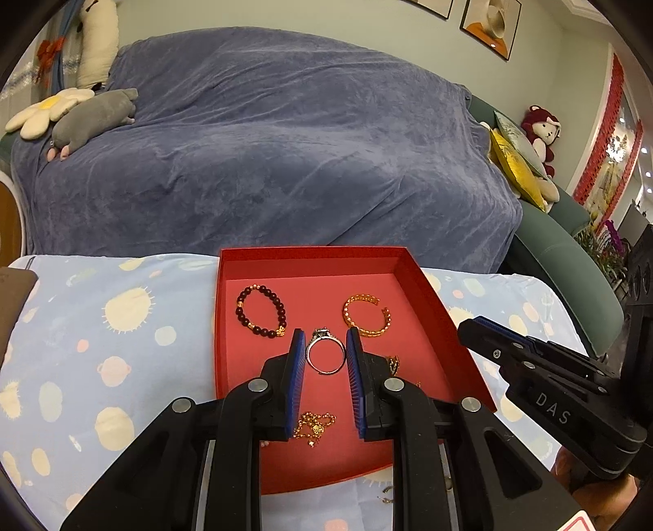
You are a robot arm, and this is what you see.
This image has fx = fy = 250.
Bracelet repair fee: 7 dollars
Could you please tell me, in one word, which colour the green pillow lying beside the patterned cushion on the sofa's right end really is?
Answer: Yellow
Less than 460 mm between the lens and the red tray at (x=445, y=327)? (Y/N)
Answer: Y
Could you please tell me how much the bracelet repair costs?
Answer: 7 dollars
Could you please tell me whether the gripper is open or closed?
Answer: Closed around the ring
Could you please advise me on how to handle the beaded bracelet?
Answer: Lift it gently by the beads without pulling, so that it doesn't stretch or snap.
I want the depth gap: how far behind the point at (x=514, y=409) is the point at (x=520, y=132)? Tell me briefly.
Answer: Close to 884 mm.
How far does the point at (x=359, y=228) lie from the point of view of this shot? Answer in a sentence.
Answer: The camera is 789 mm from the point at (x=359, y=228).
